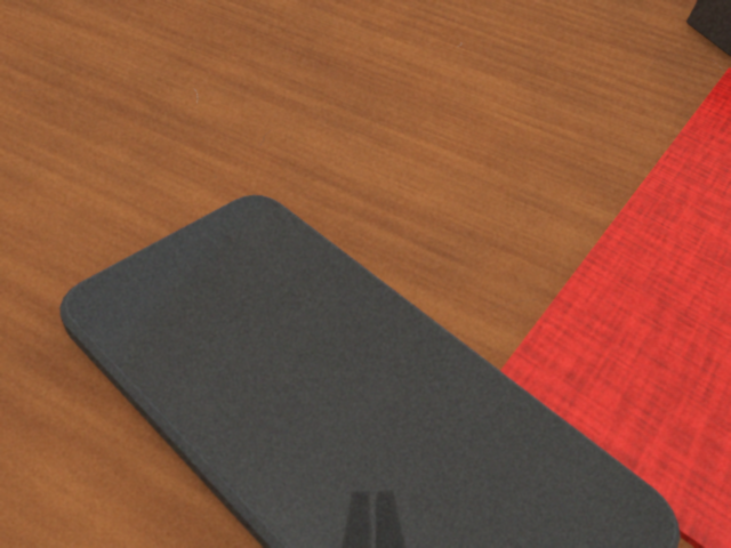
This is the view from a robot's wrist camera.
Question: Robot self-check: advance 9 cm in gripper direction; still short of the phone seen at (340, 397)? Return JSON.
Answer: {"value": false}

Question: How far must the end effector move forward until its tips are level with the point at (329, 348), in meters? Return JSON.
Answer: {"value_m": 0.06}

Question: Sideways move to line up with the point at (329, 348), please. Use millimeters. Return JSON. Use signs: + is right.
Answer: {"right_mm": -10}

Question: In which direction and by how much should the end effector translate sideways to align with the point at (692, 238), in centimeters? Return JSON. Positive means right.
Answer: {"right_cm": 11}

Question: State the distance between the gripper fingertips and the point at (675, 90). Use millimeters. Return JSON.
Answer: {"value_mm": 269}

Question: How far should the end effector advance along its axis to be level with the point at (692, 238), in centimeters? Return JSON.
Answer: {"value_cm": 12}

